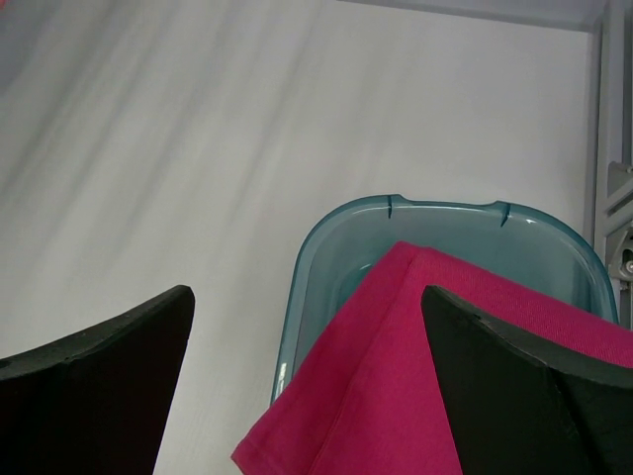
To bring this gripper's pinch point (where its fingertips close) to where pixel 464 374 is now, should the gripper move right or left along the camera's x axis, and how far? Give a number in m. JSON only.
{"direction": "right", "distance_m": 0.045}

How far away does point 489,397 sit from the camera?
0.09 metres

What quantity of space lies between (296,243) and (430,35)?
343mm

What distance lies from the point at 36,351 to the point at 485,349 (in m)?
0.10

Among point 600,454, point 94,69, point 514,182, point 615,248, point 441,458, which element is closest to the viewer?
point 600,454

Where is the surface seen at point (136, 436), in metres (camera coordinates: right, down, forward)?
(-0.048, 0.052, 0.102)

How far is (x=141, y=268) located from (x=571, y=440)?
0.45 meters

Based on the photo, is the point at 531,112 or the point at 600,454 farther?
the point at 531,112

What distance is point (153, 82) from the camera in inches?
21.52

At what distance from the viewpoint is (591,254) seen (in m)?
0.30

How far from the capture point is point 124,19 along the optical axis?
0.61 m

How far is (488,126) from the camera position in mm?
456

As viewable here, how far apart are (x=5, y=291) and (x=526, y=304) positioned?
0.55m

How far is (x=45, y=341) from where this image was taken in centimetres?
42.2

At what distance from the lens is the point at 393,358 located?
1.074 feet

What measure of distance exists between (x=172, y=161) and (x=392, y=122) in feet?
0.92

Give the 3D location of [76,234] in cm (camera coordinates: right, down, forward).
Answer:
(-29.3, -0.8, 46.9)

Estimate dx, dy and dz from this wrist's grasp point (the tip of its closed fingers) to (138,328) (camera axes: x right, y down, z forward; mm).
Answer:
(-44, 3, -46)

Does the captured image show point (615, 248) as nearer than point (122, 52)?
Yes

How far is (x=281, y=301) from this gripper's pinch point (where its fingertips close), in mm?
265

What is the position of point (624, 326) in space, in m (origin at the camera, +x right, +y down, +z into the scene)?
(0.264, 0.073, 0.328)

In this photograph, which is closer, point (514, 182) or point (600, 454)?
point (600, 454)

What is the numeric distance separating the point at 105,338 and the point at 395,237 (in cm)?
30.4

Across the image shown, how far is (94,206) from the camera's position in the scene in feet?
1.58

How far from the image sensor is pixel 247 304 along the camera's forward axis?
1.350 feet

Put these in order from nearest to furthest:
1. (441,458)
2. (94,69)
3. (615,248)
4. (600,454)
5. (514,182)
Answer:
(600,454) → (441,458) → (615,248) → (514,182) → (94,69)

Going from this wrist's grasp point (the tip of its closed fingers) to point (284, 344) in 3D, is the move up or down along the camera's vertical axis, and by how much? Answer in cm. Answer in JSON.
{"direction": "down", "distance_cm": 6.4}
